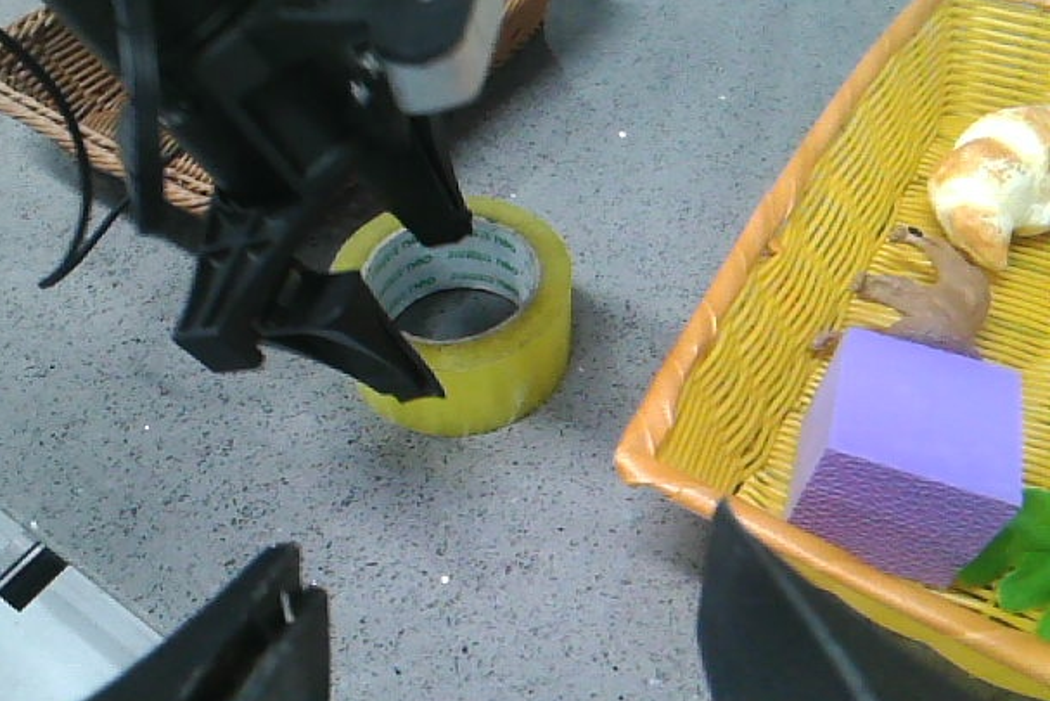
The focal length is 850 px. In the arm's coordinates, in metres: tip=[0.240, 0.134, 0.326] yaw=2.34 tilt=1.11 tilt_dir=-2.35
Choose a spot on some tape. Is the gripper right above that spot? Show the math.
Tape: pixel (499, 373)
Where the gripper would land: below the picture
Offset right in the picture ≈ -0.008 m
Offset up in the picture ≈ 0.186 m
Picture right, in the arm's axes = (cos(yaw), sin(yaw)) = (cos(2.34), sin(2.34)) = (-0.696, 0.718)
Picture up, in the arm's axes = (-sin(yaw), cos(yaw)) = (-0.718, -0.696)
Move = offset right × picture right + offset up × picture up = -0.008 × (-0.696, 0.718) + 0.186 × (-0.718, -0.696) = (-0.128, -0.135) m
Goal = tip + move = (0.240, 0.134) + (-0.128, -0.135) = (0.112, -0.001) m
Distance to move = √((-0.128)² + (-0.135)²) = 0.186 m
Lined up (within 0.02 m)? 0.186 ≥ 0.02, so no
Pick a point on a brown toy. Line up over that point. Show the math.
Brown toy: pixel (943, 312)
Where the gripper would land: below the picture
Offset right in the picture ≈ 0.180 m
Offset up in the picture ≈ 0.207 m
Picture right, in the arm's axes = (cos(yaw), sin(yaw)) = (cos(2.34), sin(2.34)) = (-0.696, 0.718)
Picture up, in the arm's axes = (-sin(yaw), cos(yaw)) = (-0.718, -0.696)
Move = offset right × picture right + offset up × picture up = 0.180 × (-0.696, 0.718) + 0.207 × (-0.718, -0.696) = (-0.274, -0.015) m
Goal = tip + move = (0.240, 0.134) + (-0.274, -0.015) = (-0.034, 0.119) m
Distance to move = √((-0.274)² + (-0.015)²) = 0.274 m
Lined up to begin with (within 0.02 m)? 0.274 ≥ 0.02, so no
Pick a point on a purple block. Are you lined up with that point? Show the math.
Purple block: pixel (909, 456)
Where the gripper would land: below the picture
Offset right in the picture ≈ 0.126 m
Offset up in the picture ≈ 0.112 m
Picture right, in the arm's axes = (cos(yaw), sin(yaw)) = (cos(2.34), sin(2.34)) = (-0.696, 0.718)
Picture up, in the arm's axes = (-sin(yaw), cos(yaw)) = (-0.718, -0.696)
Move = offset right × picture right + offset up × picture up = 0.126 × (-0.696, 0.718) + 0.112 × (-0.718, -0.696) = (-0.168, 0.013) m
Goal = tip + move = (0.240, 0.134) + (-0.168, 0.013) = (0.072, 0.147) m
Distance to move = √((-0.168)² + 0.013²) = 0.169 m
Lined up (within 0.02 m)? 0.169 ≥ 0.02, so no
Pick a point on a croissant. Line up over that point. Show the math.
Croissant: pixel (990, 187)
Where the gripper would land: below the picture
Offset right in the picture ≈ 0.223 m
Offset up in the picture ≈ 0.278 m
Picture right, in the arm's axes = (cos(yaw), sin(yaw)) = (cos(2.34), sin(2.34)) = (-0.696, 0.718)
Picture up, in the arm's axes = (-sin(yaw), cos(yaw)) = (-0.718, -0.696)
Move = offset right × picture right + offset up × picture up = 0.223 × (-0.696, 0.718) + 0.278 × (-0.718, -0.696) = (-0.355, -0.033) m
Goal = tip + move = (0.240, 0.134) + (-0.355, -0.033) = (-0.115, 0.101) m
Distance to move = √((-0.355)² + (-0.033)²) = 0.357 m
Lined up to begin with (within 0.02 m)? 0.357 ≥ 0.02, so no
